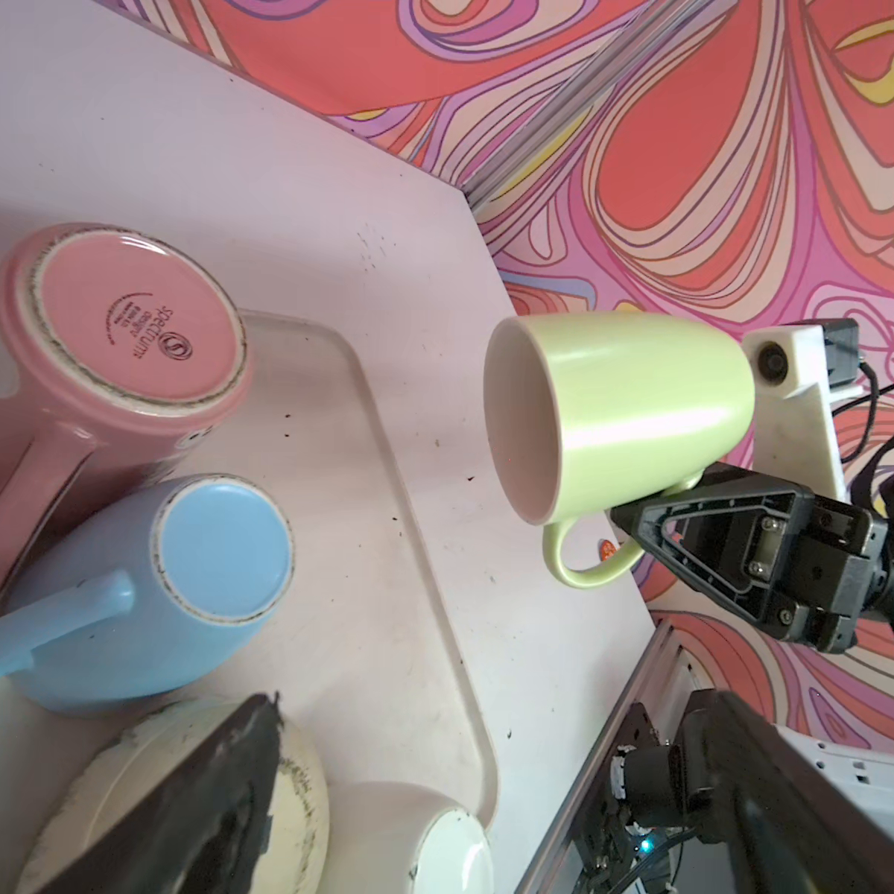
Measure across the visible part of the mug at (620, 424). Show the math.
Actual size ≈ 11.7 cm
Edge pixels: (614, 312), (630, 570)
Apparent size = sqrt((630 - 614)^2 + (570 - 312)^2) = 258 px
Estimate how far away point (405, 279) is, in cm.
57.5
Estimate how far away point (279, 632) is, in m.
0.303
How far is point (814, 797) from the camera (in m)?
0.067
